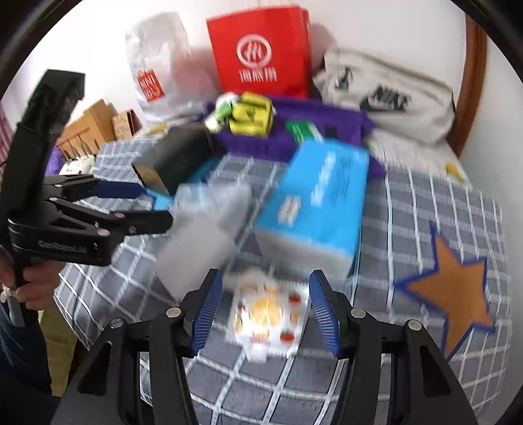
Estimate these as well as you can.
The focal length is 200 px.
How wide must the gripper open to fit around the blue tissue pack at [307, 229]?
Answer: about 9 cm
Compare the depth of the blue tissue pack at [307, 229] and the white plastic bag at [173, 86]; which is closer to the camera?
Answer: the blue tissue pack
